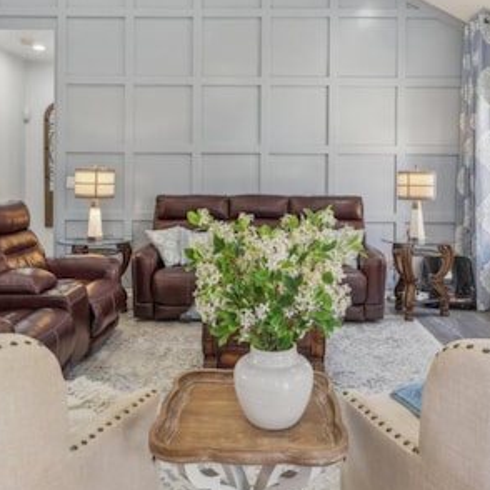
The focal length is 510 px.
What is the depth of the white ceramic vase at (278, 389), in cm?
130.8
